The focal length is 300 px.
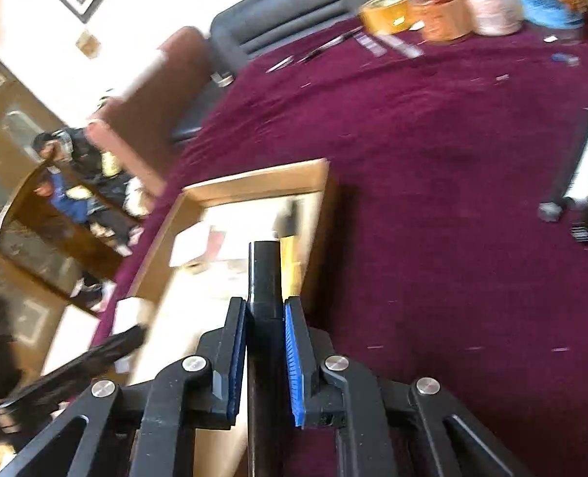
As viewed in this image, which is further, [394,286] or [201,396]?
[394,286]

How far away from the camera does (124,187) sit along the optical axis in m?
1.641

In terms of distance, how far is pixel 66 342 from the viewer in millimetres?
1867

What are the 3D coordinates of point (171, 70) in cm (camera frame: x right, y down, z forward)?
(-62.5, -88.1, 129.5)

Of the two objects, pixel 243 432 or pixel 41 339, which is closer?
pixel 243 432

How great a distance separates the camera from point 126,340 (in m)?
0.194

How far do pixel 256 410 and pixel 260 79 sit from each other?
23.38 inches

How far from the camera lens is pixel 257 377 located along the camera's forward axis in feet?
0.340

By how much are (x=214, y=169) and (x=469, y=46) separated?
16.18 inches

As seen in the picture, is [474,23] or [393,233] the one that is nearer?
[393,233]

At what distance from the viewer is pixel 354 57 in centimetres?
41.3

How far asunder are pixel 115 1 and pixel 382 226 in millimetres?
2269

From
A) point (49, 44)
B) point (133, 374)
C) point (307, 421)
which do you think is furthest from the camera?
point (49, 44)

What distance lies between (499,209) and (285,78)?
1.422ft

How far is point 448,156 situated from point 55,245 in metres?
0.988

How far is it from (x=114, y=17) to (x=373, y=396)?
241.6 centimetres

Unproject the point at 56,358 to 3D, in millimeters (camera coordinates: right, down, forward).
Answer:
(-2020, 1084, 1837)

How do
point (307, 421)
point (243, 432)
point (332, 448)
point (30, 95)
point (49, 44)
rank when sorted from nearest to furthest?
point (307, 421)
point (332, 448)
point (243, 432)
point (49, 44)
point (30, 95)

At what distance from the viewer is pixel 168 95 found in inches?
51.21

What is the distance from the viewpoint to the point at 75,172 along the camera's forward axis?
77.5 cm

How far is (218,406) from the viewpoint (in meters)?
0.067

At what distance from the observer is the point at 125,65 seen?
176.5cm

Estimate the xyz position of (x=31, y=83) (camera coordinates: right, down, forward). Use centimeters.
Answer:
(-264.8, -159.0, 186.0)
